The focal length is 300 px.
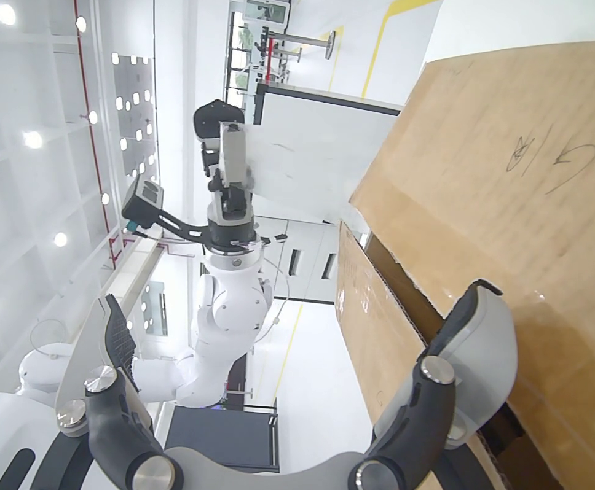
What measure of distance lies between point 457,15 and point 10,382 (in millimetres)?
5784

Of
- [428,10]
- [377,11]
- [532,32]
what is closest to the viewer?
[532,32]

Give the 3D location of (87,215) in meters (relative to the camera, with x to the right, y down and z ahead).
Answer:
(-3.815, -0.492, 5.144)

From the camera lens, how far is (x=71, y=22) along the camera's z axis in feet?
14.333

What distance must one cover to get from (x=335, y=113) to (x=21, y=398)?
2.906 feet

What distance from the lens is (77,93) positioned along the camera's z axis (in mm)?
4731

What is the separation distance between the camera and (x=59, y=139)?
439.0cm

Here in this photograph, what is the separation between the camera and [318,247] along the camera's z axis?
102.3 centimetres

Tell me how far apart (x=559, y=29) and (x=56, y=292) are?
5994 mm

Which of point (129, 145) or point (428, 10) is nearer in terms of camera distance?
point (428, 10)

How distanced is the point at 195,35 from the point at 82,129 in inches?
98.37

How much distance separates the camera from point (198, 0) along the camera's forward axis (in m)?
4.648

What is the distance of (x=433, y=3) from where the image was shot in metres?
1.597

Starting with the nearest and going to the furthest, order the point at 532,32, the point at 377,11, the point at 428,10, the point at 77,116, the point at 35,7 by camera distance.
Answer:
the point at 532,32 → the point at 428,10 → the point at 377,11 → the point at 35,7 → the point at 77,116

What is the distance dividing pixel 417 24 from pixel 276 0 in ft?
13.524

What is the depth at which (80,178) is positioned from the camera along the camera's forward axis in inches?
194.13

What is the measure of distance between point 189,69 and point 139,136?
168.3cm

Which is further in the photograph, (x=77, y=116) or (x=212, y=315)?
(x=77, y=116)

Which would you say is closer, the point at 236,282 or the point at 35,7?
the point at 236,282

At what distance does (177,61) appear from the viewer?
5016 millimetres

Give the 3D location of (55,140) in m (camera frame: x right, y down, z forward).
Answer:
(-3.744, -1.616, 4.325)

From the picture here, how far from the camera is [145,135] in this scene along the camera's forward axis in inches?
226.36

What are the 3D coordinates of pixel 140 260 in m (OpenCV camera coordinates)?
(-2.978, 0.350, 5.467)
